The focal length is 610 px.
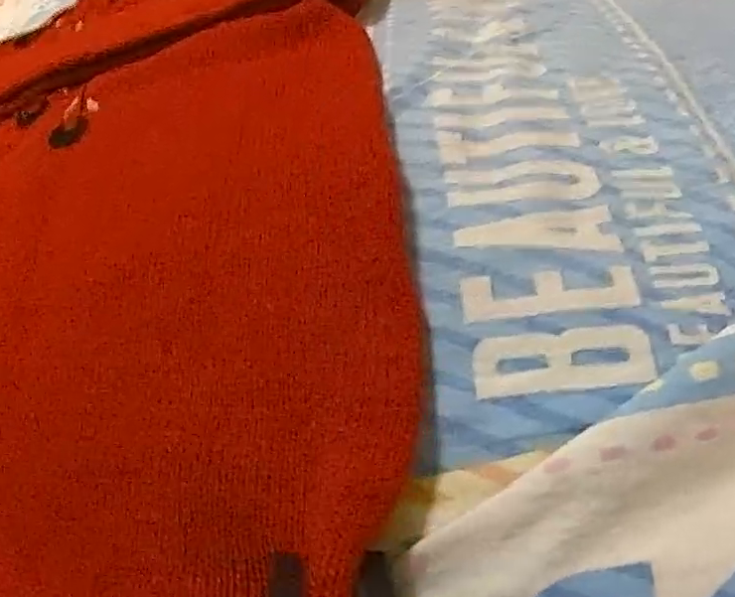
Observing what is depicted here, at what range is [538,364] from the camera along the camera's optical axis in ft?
0.442

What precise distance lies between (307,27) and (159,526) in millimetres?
225

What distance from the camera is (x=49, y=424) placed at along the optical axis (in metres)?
0.141

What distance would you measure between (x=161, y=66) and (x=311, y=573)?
9.73 inches

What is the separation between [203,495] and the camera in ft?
0.402

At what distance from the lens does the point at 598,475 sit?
0.109 metres

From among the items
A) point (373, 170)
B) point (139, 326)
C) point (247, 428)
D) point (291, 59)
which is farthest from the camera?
point (291, 59)

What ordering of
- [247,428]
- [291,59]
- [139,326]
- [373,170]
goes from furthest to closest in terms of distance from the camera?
1. [291,59]
2. [373,170]
3. [139,326]
4. [247,428]

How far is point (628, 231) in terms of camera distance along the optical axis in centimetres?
15.5

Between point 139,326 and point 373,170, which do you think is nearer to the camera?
point 139,326

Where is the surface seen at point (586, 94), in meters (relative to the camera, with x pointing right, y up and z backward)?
(0.078, 0.075, -0.199)

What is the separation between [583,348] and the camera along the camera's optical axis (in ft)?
0.443

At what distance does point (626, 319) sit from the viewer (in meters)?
0.138

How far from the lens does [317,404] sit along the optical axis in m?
0.133

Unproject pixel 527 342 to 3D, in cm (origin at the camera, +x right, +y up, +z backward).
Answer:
(3.8, -0.9, -13.9)

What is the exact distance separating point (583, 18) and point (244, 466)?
24.6 cm

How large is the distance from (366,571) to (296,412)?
0.041m

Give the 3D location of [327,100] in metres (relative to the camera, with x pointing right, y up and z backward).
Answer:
(-0.013, 0.071, -0.209)

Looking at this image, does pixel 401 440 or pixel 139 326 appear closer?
pixel 401 440

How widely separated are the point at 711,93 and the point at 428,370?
0.519 ft

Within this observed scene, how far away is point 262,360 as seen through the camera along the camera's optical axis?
0.142 metres

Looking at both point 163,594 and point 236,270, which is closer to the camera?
point 163,594

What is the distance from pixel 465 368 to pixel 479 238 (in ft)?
0.133
